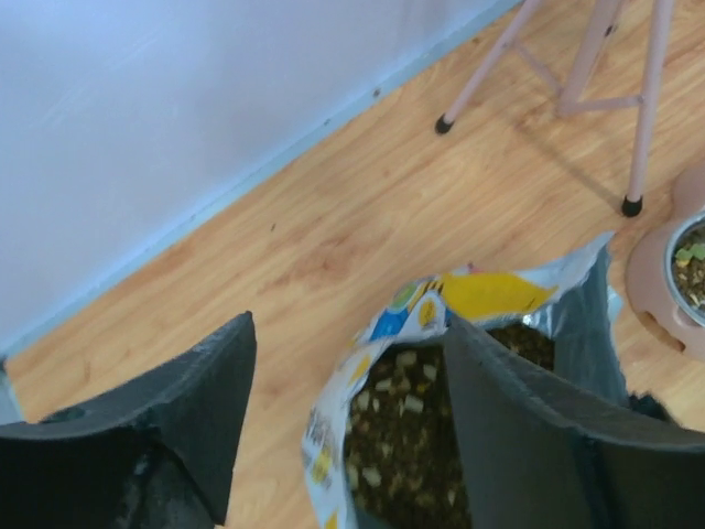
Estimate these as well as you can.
The range from the camera to pixel [518, 281] is 0.301 m.
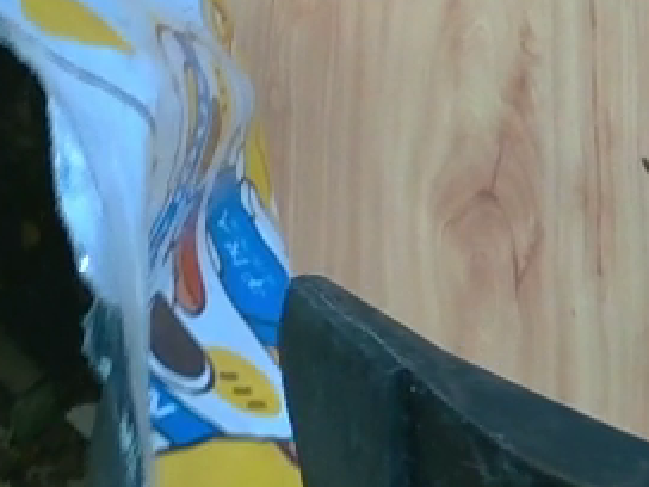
The range from the camera to pixel [342, 60] is 0.488 m.
